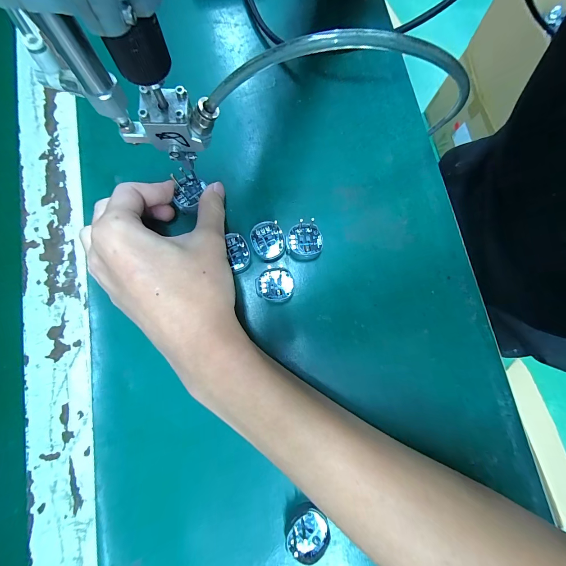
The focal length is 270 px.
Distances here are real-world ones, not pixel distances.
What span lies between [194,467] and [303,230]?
0.184m

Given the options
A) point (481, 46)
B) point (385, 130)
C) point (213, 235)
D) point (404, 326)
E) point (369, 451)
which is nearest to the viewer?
point (369, 451)

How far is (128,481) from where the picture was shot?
0.179 metres

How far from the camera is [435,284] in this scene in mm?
211

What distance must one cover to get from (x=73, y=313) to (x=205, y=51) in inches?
9.75

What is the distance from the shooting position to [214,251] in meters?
0.171

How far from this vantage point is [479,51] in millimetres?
538

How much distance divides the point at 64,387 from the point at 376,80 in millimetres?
353

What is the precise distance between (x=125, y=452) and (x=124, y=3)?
23.0 centimetres

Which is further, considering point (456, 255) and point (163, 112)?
point (456, 255)

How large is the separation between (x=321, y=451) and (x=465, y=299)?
0.159 meters

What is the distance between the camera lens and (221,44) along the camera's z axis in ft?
0.807

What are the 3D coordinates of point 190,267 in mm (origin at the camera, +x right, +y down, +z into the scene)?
(-53, -9, 158)

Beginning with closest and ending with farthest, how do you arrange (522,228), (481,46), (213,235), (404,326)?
(213,235), (404,326), (522,228), (481,46)

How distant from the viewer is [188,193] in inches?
8.40

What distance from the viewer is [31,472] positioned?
0.184 m

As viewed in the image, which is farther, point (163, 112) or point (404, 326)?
point (404, 326)

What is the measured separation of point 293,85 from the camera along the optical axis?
0.794ft

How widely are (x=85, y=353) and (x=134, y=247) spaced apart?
10.5cm

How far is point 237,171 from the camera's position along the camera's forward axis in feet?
0.742

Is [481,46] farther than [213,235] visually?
Yes

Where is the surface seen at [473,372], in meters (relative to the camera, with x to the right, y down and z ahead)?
(0.137, 0.064, 0.196)

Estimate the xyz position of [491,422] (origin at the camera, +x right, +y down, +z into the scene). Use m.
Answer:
(0.146, 0.097, 0.190)
